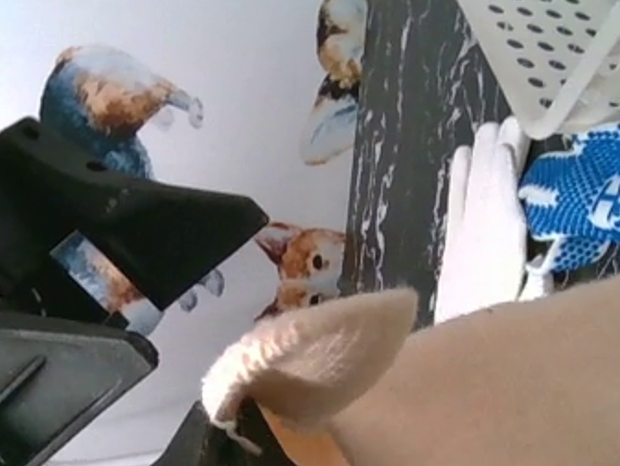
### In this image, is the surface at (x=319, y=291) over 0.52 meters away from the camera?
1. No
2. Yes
2

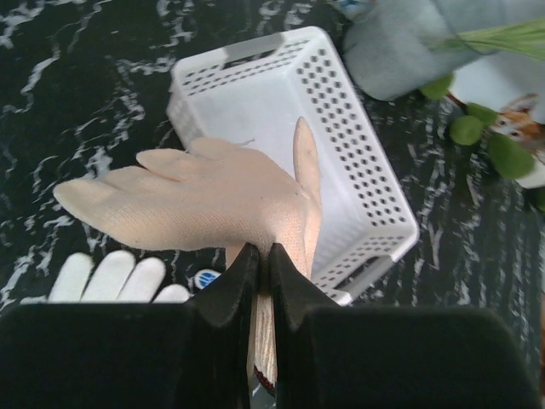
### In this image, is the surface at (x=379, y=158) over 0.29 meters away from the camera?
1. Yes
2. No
1

